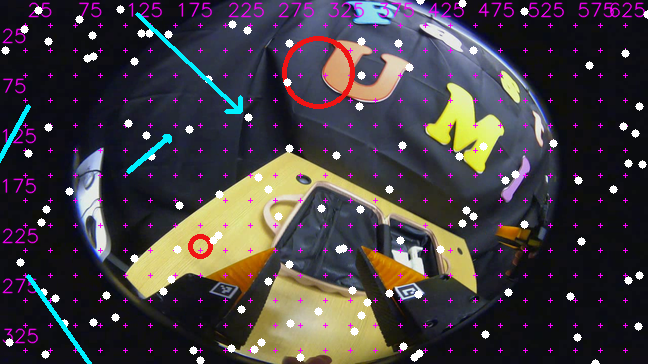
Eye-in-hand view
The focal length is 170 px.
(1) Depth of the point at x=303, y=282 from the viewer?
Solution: About 0.238 meters.
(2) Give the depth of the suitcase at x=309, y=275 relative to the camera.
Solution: The depth is 0.218 meters.
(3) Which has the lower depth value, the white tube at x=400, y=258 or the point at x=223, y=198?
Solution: The nearer one is the point at x=223, y=198.
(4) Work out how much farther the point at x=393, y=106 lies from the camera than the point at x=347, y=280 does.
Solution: 0.209 meters, approximately.
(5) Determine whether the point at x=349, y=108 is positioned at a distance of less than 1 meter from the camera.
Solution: yes
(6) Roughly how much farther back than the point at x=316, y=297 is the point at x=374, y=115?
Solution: The point at x=374, y=115 sits 0.242 meters further back.
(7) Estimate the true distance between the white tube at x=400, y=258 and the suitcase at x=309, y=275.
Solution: It comes to 0.292 meters.
